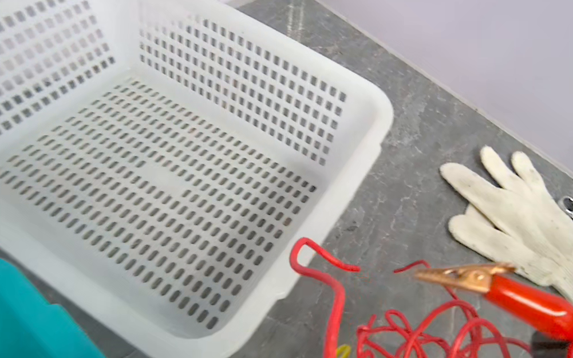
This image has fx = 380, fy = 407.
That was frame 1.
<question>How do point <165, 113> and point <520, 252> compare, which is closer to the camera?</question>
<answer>Of point <165, 113> and point <520, 252>, the one in front from the camera's view is point <520, 252>.</answer>
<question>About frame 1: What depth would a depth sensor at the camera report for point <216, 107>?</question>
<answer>The range from the camera to point <216, 107> is 0.439 m.</answer>
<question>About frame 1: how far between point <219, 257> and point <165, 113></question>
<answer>The vector from point <219, 257> to point <165, 113> has a length of 0.180 m.</answer>
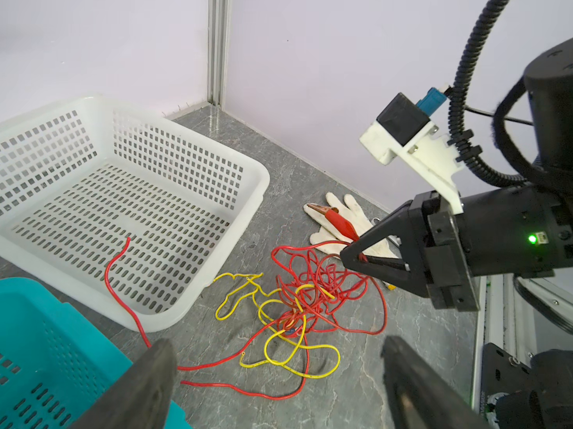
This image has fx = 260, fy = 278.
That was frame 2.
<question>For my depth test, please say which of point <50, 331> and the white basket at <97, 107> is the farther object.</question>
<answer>Of the two, point <50, 331> and the white basket at <97, 107>, the farther is the white basket at <97, 107>.</answer>
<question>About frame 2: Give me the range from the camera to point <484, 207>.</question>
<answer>The camera is separated from point <484, 207> by 0.192 m.</answer>
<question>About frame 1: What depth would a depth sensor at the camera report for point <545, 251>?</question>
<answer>In camera coordinates, point <545, 251> has a depth of 0.363 m.</answer>
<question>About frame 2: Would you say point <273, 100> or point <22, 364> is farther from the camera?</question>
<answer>Ranking point <273, 100> and point <22, 364> by depth, the farther comes out as point <273, 100>.</answer>
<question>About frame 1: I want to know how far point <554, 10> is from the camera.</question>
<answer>Point <554, 10> sits 0.448 m from the camera.</answer>
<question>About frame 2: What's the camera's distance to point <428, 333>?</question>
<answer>Seen from the camera, point <428, 333> lies at a depth of 0.410 m.</answer>
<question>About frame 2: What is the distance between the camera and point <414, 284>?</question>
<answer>The distance from the camera to point <414, 284> comes out to 0.220 m.</answer>
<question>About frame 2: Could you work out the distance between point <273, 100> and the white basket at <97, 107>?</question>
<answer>Going straight from point <273, 100> to the white basket at <97, 107> covers 0.379 m.</answer>
